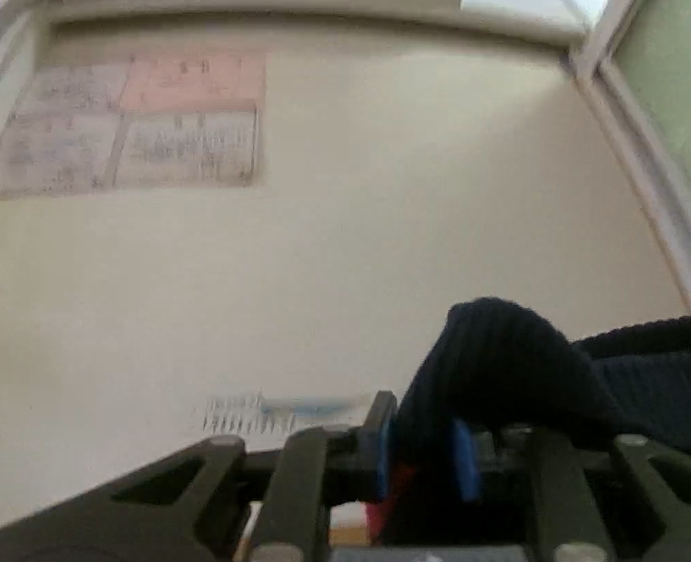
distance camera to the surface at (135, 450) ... 59.9 cm
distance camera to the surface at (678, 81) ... 92.0 cm
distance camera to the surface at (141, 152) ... 87.6 cm
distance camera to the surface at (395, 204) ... 86.3 cm
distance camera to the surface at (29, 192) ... 81.2 cm
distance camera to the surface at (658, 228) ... 92.0 cm
